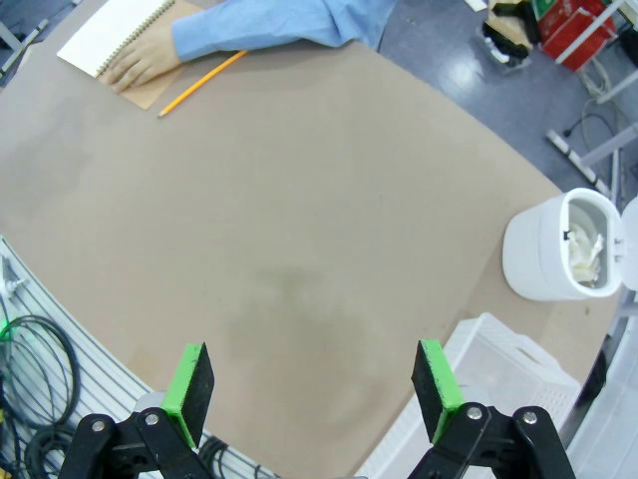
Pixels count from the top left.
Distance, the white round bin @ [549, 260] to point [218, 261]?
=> roughly 410 millimetres
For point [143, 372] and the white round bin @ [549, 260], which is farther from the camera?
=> point [143, 372]
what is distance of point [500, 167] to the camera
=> roughly 504 millimetres
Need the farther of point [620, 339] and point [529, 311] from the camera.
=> point [620, 339]
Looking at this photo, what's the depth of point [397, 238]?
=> roughly 475 millimetres
